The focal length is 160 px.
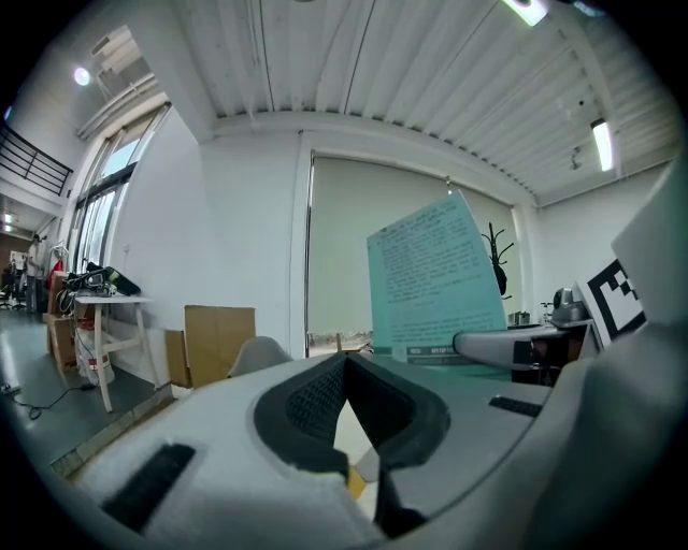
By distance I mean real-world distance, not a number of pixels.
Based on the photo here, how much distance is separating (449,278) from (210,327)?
58.30 inches

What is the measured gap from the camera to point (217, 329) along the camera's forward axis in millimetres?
1017

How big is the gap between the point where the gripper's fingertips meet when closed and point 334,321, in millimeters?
1376

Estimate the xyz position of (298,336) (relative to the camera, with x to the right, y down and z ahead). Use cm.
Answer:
(-35.4, 48.2, 117.9)

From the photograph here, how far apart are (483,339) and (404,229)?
168 millimetres

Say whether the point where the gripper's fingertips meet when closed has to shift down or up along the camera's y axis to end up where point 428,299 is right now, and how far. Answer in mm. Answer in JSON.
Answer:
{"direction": "up", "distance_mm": 25}

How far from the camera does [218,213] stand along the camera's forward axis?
3.739 feet

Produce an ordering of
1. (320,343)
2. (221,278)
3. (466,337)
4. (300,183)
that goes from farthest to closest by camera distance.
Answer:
1. (320,343)
2. (300,183)
3. (221,278)
4. (466,337)

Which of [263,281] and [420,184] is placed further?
[420,184]

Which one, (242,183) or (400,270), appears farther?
(242,183)

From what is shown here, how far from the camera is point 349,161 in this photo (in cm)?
158.0

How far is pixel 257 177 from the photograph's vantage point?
1.222 metres

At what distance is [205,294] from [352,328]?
4.236 feet

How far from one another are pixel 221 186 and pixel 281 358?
5.148 feet

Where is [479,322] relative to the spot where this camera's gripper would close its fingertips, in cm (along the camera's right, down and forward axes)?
(12.7, -0.5, 2.0)

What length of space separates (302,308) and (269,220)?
2.501ft

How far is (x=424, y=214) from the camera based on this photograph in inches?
7.95

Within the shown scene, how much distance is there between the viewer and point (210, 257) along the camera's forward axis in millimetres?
1102

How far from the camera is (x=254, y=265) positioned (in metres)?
1.167

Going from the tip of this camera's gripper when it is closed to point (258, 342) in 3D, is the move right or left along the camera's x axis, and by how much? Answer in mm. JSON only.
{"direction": "left", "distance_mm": 646}

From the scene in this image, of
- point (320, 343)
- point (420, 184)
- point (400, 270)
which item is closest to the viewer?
point (400, 270)

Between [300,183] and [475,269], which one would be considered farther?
[300,183]

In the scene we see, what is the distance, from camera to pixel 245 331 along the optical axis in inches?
42.39

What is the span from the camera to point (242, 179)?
1195mm

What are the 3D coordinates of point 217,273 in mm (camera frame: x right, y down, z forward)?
(-1013, -9, 1104)

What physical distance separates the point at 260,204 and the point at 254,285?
2.214ft

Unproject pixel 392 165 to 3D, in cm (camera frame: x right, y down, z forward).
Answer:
(57.1, -127.9, 165.2)
